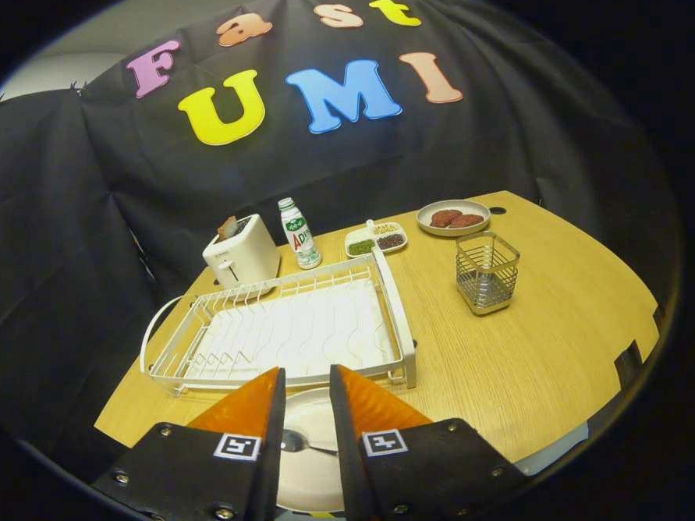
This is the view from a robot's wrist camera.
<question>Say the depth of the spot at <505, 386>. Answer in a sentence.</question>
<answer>From the viewpoint of this photo, the spot at <505, 386> is 21.0 cm away.</answer>
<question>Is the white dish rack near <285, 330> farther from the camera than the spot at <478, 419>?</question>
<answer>yes</answer>
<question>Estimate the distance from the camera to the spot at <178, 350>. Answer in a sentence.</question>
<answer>The spot at <178, 350> has a depth from the camera of 42.1 cm.</answer>
